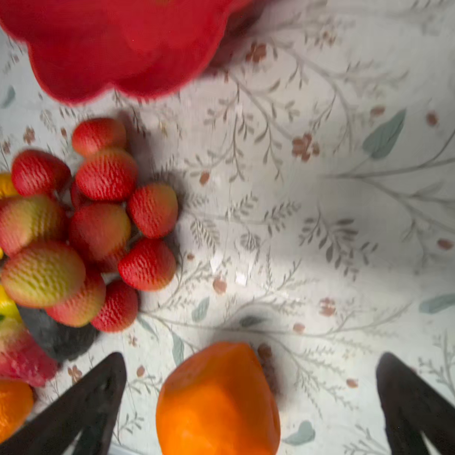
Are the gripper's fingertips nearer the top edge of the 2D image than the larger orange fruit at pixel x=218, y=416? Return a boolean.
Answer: True.
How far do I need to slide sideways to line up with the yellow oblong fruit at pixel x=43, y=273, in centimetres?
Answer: Left: 10.8 centimetres.
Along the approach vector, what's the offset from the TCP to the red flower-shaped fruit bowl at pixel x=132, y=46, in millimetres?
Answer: 196 millimetres.
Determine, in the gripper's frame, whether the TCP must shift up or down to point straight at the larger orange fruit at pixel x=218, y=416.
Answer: Down.
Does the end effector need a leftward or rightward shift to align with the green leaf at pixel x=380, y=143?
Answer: Right.
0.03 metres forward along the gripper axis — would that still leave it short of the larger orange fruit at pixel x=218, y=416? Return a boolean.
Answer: False
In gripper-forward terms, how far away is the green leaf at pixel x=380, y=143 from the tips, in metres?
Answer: 0.105 metres.
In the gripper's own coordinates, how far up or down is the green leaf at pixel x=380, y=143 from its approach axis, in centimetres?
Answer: Up: 5.6 centimetres.
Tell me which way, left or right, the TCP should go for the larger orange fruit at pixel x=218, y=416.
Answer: Left.
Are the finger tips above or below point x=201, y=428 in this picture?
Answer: Above.
